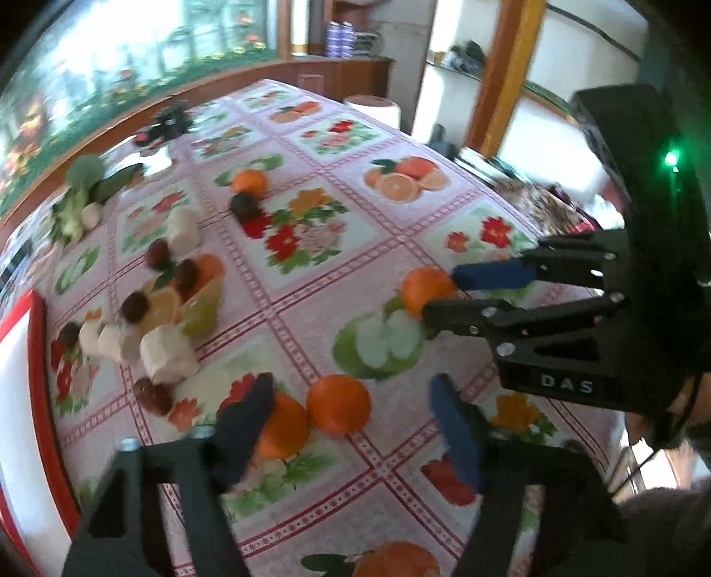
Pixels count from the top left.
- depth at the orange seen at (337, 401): 0.128 metres.
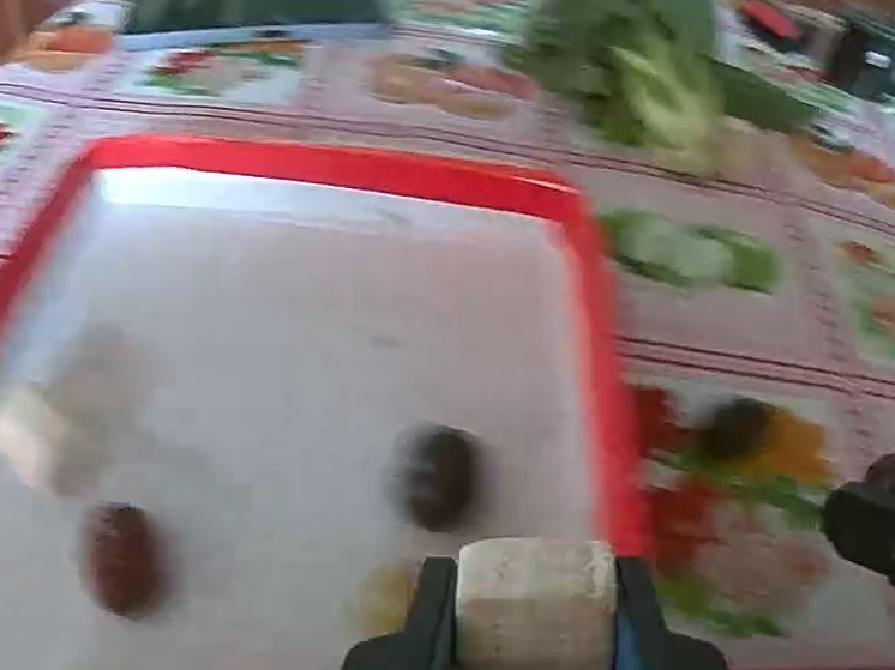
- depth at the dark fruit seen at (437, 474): 0.188 metres.
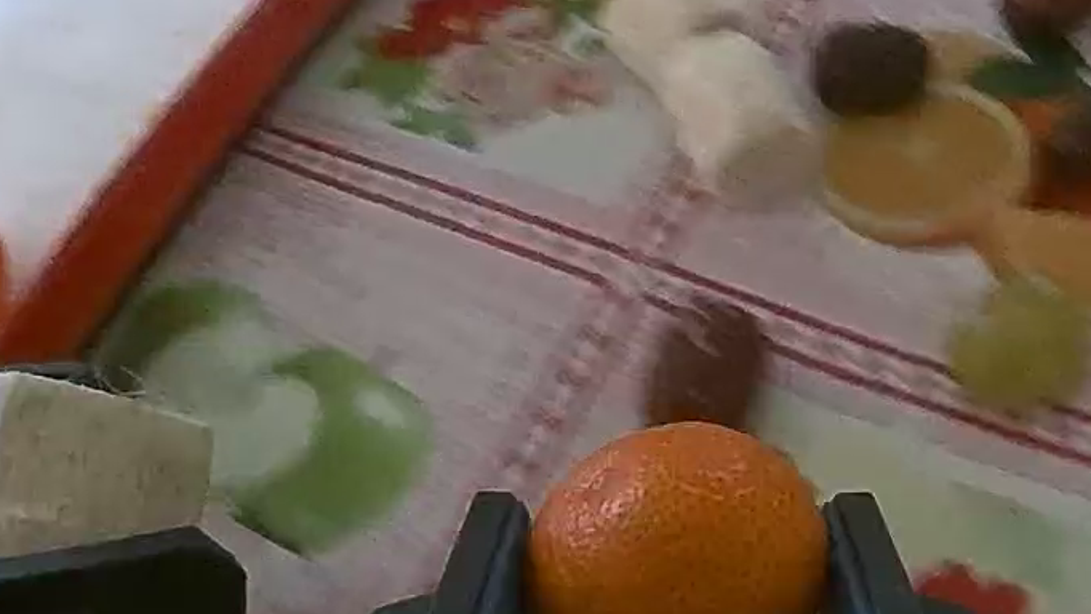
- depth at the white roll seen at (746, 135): 0.182 metres.
